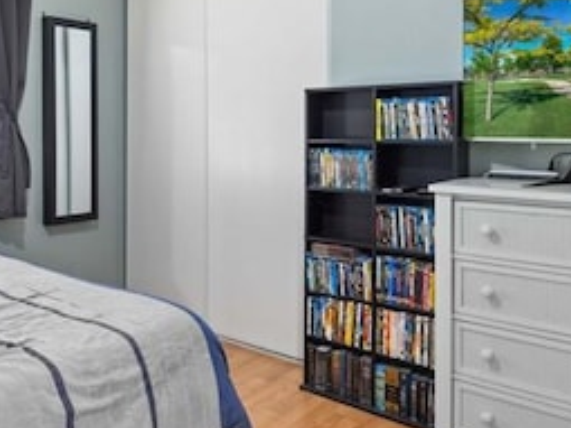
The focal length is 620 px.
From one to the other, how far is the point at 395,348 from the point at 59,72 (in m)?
2.47

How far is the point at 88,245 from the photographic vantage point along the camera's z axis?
4053mm

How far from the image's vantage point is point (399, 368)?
10.3 feet

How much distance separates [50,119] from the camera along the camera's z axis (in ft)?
11.9

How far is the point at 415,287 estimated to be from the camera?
3042 millimetres

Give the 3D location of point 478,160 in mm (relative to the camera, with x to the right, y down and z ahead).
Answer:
(798, -257, 3052)

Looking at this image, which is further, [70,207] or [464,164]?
[70,207]

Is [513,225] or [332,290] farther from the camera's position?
[332,290]

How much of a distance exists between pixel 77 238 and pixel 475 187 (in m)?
2.48

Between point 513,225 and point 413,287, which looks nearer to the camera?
point 513,225

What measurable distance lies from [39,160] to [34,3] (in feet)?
3.24

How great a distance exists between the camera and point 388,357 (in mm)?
3137

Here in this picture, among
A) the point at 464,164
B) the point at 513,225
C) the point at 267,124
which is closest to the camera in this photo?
the point at 513,225

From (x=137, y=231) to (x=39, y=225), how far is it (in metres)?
0.78

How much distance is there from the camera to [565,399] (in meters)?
2.48

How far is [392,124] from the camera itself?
3.05 metres

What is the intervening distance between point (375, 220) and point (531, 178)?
653mm

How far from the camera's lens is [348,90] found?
10.4 ft

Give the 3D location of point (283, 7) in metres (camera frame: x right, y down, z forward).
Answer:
(-0.03, -1.17, 3.52)

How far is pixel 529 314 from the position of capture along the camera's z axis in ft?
8.25

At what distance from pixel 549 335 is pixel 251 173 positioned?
176 cm

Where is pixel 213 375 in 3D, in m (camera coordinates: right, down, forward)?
(-0.29, 0.59, 2.39)

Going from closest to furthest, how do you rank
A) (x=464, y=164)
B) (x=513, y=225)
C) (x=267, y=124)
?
(x=513, y=225)
(x=464, y=164)
(x=267, y=124)
